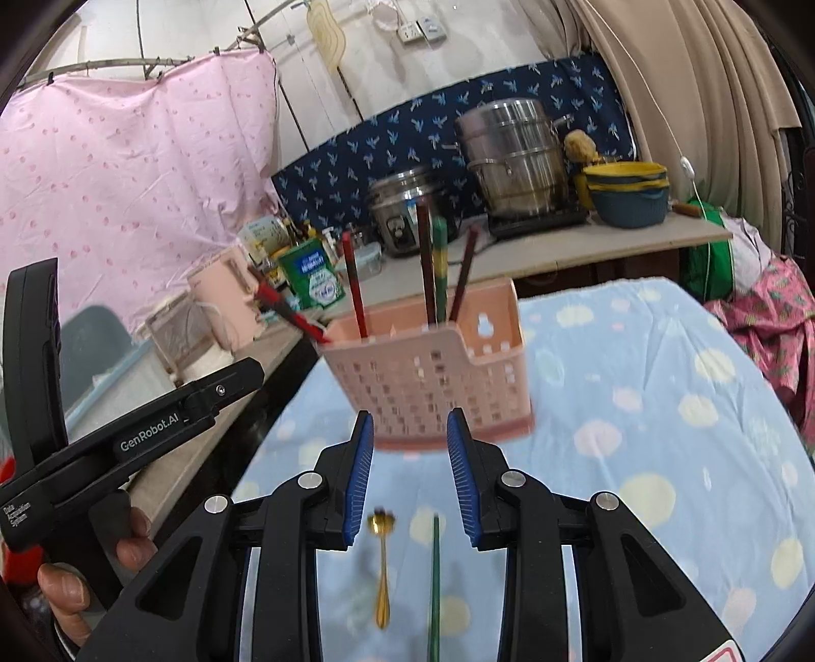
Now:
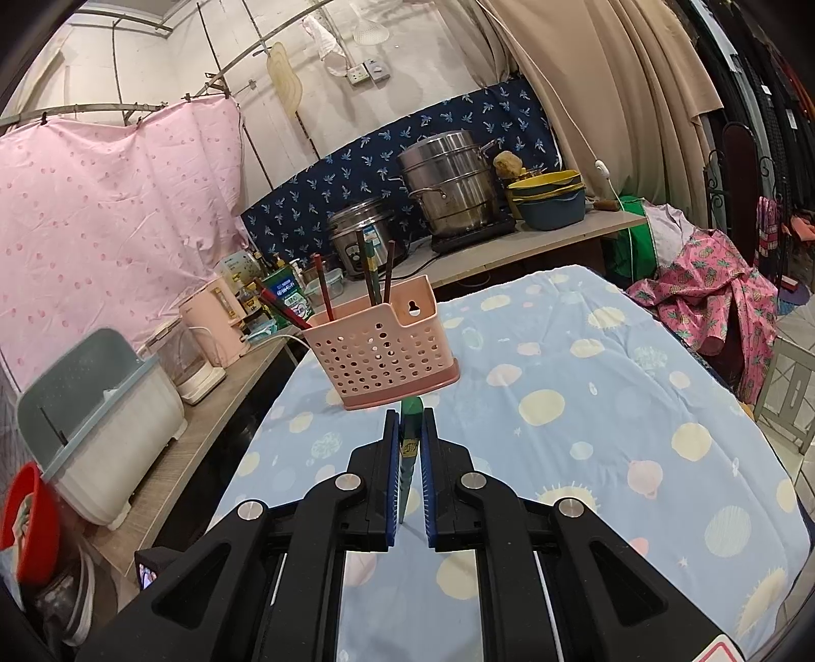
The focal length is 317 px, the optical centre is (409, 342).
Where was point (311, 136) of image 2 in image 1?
[354, 95]
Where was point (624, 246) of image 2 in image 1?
[700, 258]
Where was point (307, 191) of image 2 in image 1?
[347, 155]
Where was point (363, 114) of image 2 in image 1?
[414, 75]
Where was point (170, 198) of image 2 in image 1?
[191, 156]
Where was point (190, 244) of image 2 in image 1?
[210, 206]
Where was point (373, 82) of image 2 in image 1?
[426, 42]
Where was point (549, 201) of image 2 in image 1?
[631, 195]
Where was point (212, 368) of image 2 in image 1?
[220, 352]
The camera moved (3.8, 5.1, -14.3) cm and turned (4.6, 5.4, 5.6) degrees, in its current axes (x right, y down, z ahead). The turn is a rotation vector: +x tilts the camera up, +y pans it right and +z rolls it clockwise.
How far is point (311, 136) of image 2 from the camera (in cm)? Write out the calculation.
Same point in image 1: (354, 95)
Lens distortion: too large to triangulate
Depth ≈ 119.3 cm
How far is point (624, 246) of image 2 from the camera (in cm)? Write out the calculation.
Same point in image 1: (700, 258)
Lens distortion: too large to triangulate
Depth ≈ 78.6 cm
